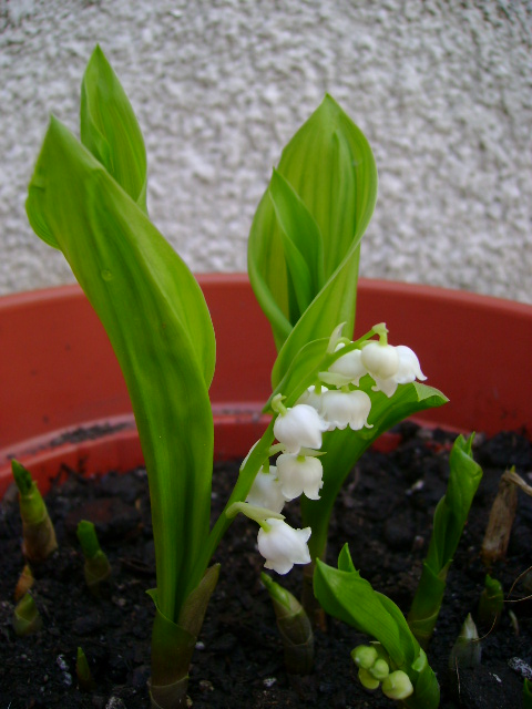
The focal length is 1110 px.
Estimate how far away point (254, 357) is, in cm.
31.0
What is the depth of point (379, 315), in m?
0.298
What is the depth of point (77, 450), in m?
0.298
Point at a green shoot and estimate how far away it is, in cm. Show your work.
Location: (446, 537)
Endpoints: (421, 646), (472, 435)
Apparent size = sqrt((472 - 421)^2 + (646 - 435)^2) = 217 px
Real size: about 4.2 cm
Depth = focal length * real size / apparent size = 1110 * 4.2 / 217 = 21.5 cm
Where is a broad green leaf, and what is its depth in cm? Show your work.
Location: (142, 339)
Endpoints: (58, 122), (200, 578)
Apparent size = sqrt((200 - 58)^2 + (578 - 122)^2) = 478 px
Real size: about 7.8 cm
Depth = focal length * real size / apparent size = 1110 * 7.8 / 478 = 18.1 cm
